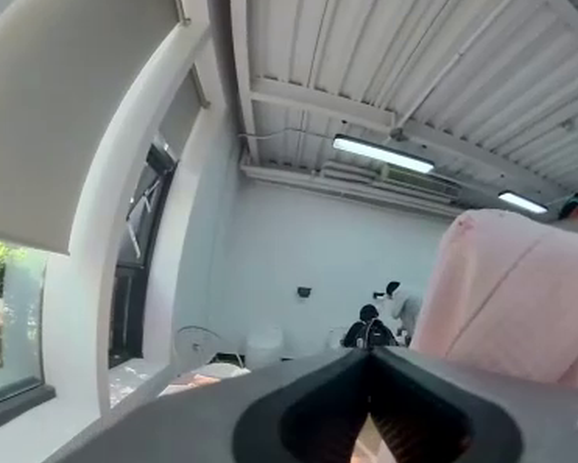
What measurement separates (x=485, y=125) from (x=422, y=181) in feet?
3.916

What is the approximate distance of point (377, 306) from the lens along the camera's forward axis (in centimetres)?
321.3

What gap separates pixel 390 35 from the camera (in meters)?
1.286

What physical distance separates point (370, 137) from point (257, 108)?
130.1 centimetres

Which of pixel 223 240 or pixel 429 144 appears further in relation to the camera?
pixel 223 240

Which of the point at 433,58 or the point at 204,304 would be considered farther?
the point at 204,304

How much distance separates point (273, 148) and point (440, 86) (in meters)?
2.270

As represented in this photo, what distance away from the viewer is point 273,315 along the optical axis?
316.7cm

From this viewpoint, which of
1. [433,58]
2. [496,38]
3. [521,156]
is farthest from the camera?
[521,156]

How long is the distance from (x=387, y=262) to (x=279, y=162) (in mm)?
2272

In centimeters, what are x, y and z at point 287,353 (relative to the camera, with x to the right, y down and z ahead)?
(-9.1, 164.2, 307.0)

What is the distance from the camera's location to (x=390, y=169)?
9.255 ft

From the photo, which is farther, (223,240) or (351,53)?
(223,240)

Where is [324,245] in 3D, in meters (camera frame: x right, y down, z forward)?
(0.506, 0.203, 3.399)

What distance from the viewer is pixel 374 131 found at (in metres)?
2.425

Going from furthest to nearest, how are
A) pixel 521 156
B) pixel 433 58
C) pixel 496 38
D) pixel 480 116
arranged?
1. pixel 521 156
2. pixel 480 116
3. pixel 433 58
4. pixel 496 38

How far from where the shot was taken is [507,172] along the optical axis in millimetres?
1993

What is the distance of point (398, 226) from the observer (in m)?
3.501

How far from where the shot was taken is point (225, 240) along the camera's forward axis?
302.8cm

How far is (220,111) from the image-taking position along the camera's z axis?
207.7 cm

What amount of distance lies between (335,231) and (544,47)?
3.185 metres

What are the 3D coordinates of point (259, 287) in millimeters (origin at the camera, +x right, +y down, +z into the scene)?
(-413, 747, 3232)

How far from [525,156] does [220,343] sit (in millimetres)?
4615
